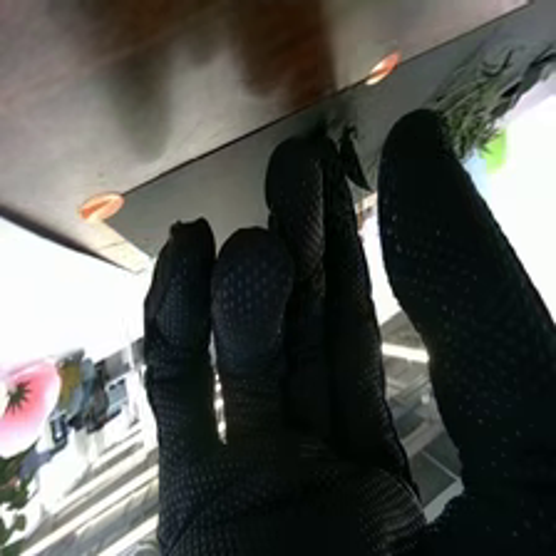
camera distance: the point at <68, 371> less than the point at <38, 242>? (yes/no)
no
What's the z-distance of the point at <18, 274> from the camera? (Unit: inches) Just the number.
4.7
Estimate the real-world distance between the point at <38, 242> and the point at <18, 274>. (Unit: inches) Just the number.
0.9
